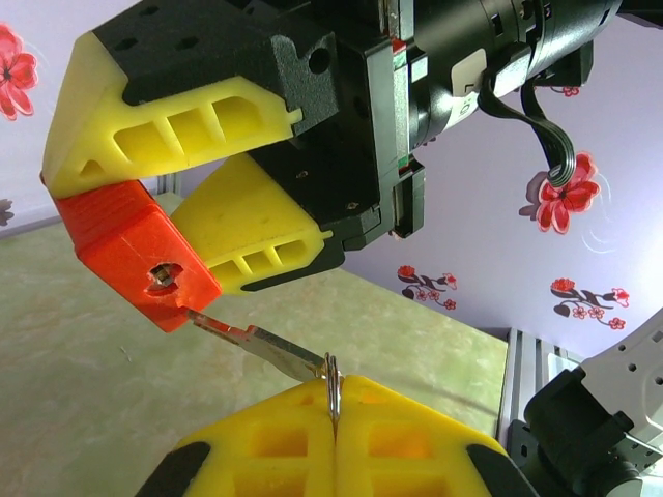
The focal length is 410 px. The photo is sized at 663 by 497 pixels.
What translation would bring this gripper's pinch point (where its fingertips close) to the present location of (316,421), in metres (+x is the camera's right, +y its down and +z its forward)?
(-0.004, 0.001, -0.024)

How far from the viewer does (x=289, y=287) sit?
0.64 metres

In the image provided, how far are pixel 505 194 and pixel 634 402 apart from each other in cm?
37.6

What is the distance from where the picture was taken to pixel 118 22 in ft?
0.33

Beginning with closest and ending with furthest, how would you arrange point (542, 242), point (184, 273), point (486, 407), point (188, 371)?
point (184, 273) < point (188, 371) < point (486, 407) < point (542, 242)

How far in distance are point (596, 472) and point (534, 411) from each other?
6.0 centimetres

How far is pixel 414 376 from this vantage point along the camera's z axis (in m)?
0.53

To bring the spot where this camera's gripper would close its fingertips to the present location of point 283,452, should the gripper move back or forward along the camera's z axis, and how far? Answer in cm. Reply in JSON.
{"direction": "back", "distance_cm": 2.3}

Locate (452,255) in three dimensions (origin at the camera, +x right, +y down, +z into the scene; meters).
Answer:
(0.202, 0.012, 0.682)

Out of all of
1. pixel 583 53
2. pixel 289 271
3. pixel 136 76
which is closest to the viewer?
pixel 136 76

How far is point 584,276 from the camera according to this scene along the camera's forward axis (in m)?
0.61

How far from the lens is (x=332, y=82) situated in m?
0.10

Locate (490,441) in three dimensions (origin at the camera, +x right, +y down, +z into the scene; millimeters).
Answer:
(26, 31, 65)

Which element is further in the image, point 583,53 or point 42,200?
point 42,200

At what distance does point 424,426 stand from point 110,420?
403mm

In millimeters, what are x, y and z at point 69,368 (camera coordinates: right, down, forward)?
(-272, 125, 419)

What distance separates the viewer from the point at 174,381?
0.43 meters

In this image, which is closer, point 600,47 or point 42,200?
point 600,47

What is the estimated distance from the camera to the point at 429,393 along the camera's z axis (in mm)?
503

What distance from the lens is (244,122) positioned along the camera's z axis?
0.10 meters

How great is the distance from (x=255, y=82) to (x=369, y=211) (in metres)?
0.06

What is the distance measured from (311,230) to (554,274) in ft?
1.99

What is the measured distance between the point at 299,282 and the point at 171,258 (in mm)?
561

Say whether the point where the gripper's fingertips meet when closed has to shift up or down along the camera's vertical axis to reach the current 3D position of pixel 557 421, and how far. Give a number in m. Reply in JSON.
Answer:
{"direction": "down", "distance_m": 0.114}

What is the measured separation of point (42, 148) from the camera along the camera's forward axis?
62.1cm

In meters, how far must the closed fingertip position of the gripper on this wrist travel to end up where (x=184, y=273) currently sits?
0.05
